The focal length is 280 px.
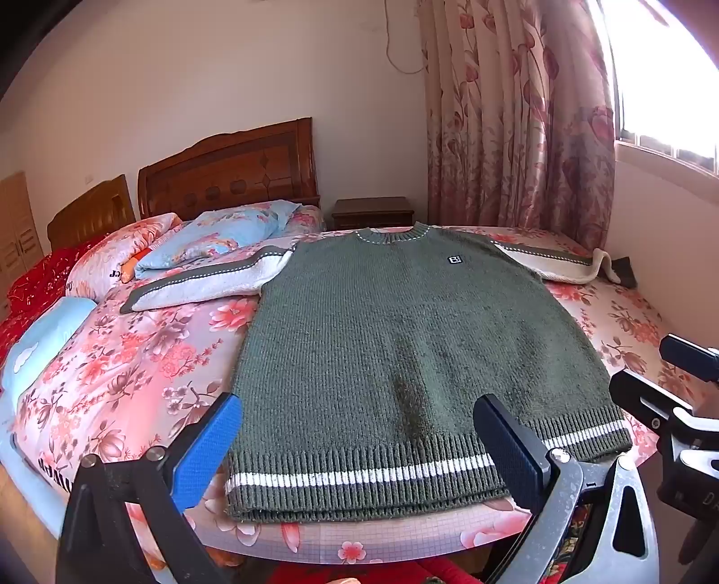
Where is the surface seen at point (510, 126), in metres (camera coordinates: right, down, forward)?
(0.452, -0.551, 0.585)

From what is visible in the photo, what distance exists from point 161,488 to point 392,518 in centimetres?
16.6

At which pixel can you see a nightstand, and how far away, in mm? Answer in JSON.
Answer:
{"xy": [373, 212], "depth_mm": 1534}

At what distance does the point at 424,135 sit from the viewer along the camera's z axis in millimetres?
1514

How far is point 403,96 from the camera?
1366 millimetres

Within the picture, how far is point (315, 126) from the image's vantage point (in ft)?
4.99

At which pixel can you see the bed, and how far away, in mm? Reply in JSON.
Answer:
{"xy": [126, 369], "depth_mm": 289}

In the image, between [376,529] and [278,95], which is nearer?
[376,529]

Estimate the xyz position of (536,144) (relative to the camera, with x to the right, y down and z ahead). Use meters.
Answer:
(0.443, -0.416, 0.479)

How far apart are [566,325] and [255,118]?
80.66 inches

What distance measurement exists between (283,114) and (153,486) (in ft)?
6.66

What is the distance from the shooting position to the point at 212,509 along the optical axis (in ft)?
0.52

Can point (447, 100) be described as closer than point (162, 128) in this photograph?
Yes

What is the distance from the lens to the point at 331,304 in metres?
0.36

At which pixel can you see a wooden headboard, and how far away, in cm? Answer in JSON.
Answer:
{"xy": [229, 171], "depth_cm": 158.1}

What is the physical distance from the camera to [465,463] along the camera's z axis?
176 millimetres

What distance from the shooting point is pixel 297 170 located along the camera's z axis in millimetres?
1602

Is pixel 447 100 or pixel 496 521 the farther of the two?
pixel 447 100

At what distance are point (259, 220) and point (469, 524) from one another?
1285 mm

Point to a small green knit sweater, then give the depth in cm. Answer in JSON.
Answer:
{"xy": [405, 351], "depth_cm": 28.3}

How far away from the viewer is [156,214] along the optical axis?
5.547ft
